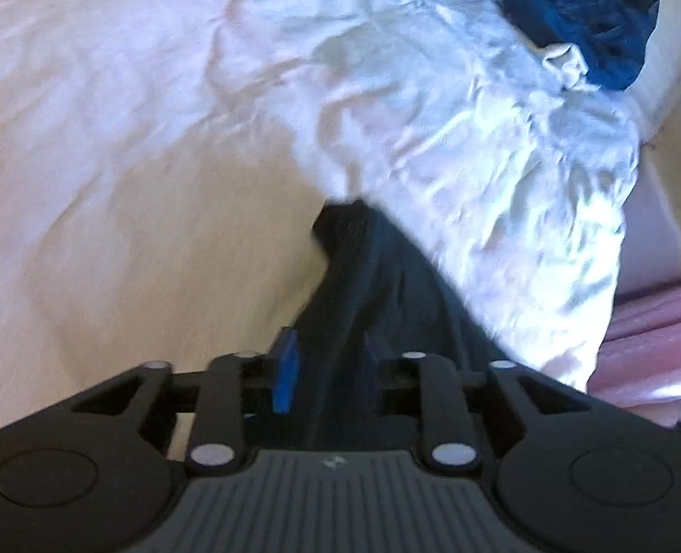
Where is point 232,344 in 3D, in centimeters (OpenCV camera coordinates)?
(-6.5, 4.2, 24.3)

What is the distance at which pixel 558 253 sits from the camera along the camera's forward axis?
1.305ft

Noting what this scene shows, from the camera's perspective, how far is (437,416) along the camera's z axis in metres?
0.071

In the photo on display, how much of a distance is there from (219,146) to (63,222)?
0.126 metres

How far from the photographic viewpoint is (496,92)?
443mm

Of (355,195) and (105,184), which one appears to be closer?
(105,184)

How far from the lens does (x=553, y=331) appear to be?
363mm

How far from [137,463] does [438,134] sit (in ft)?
1.227

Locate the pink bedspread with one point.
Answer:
[93, 161]

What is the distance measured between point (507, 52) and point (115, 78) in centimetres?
51.9

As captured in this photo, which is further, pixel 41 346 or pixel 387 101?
pixel 387 101

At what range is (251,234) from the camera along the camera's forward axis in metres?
0.273

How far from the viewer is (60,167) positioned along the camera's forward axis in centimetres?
22.6

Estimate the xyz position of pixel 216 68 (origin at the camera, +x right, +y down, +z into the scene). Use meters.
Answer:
(-0.105, -0.173, 0.305)

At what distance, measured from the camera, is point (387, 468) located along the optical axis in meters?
0.058

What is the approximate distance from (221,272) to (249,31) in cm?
23.7

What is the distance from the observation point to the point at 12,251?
199 mm

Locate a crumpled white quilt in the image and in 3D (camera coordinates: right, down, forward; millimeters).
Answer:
(480,150), at (142, -125, 390)

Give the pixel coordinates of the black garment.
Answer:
(381, 283)

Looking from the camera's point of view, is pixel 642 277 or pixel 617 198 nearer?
pixel 617 198
